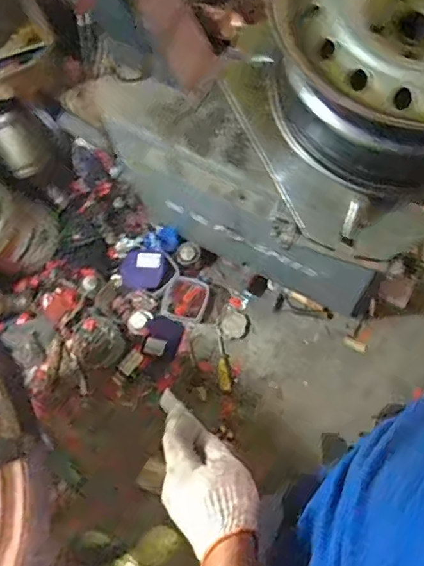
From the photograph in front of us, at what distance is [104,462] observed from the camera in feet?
4.731

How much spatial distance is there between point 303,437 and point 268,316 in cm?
34.5

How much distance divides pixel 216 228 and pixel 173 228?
23.8 cm

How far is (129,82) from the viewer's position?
3.774 feet

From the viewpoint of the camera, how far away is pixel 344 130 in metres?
0.698

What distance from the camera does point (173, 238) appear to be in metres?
1.527

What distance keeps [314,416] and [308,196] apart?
75.9 cm

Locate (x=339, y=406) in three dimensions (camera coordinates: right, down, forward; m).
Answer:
(0.352, 0.337, 1.387)

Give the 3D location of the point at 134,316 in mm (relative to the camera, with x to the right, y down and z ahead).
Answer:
(-194, 86, 1398)

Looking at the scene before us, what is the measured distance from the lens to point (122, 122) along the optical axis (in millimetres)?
1112

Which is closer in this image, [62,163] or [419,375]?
[419,375]

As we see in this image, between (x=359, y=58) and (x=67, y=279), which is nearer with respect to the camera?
(x=359, y=58)

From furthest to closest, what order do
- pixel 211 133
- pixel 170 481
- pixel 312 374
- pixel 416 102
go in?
pixel 312 374 > pixel 211 133 > pixel 416 102 > pixel 170 481

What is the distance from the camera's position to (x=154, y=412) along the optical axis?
56.70 inches

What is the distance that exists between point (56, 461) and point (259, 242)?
785mm

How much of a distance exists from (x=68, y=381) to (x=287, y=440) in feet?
2.017

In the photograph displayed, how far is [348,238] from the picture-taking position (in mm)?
797

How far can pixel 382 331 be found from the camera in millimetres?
1398

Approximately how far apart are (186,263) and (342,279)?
19.38 inches

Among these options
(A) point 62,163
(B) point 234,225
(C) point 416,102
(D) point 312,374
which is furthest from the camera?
(A) point 62,163

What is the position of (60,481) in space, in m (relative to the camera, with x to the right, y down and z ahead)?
(-0.378, 0.506, 1.428)

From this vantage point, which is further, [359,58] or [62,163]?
[62,163]

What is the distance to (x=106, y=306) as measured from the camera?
4.945 feet
